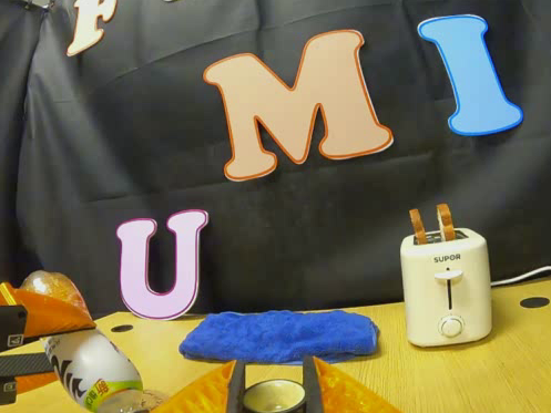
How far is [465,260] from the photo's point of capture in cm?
39.7

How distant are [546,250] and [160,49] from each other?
3.527 ft

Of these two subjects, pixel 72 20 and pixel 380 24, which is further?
pixel 72 20

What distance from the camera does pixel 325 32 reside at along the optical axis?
27.86 inches

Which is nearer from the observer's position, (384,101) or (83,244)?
(384,101)

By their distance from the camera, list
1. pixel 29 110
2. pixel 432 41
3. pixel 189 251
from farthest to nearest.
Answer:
1. pixel 29 110
2. pixel 189 251
3. pixel 432 41

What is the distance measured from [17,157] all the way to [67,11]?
0.69 m

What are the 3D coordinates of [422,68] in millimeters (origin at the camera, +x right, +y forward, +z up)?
(301, 634, 323)

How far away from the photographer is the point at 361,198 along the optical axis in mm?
690

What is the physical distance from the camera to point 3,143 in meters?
0.93

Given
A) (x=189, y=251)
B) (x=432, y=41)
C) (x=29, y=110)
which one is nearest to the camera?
(x=432, y=41)

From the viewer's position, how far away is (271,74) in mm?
734

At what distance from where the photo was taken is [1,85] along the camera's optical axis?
92.0 centimetres

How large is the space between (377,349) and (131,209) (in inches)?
26.63

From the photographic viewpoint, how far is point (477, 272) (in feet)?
1.29

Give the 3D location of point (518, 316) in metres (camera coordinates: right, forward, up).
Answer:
(0.386, 0.445, -0.197)

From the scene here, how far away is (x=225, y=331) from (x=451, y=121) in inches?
23.93

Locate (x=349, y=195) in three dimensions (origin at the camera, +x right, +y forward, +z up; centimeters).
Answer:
(14.8, 69.6, 2.5)

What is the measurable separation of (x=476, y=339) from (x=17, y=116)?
143.9 cm

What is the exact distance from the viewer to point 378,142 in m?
0.67

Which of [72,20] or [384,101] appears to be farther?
[72,20]

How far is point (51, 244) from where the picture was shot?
3.057ft

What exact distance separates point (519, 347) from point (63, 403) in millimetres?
613
